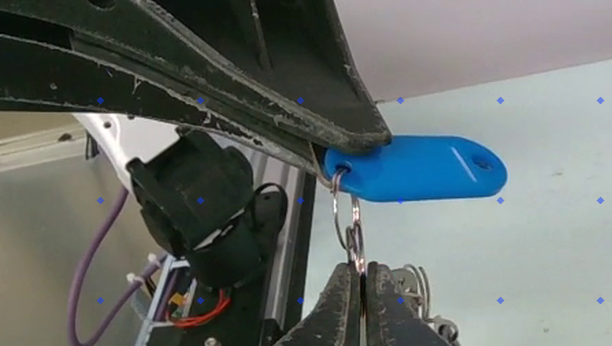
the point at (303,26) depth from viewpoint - 17.9 cm
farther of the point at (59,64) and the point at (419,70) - the point at (419,70)
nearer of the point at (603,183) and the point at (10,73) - the point at (10,73)
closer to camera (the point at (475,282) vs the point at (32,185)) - the point at (475,282)
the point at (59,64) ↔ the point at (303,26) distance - 6.8 cm
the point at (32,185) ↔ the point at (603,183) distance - 69.4 cm
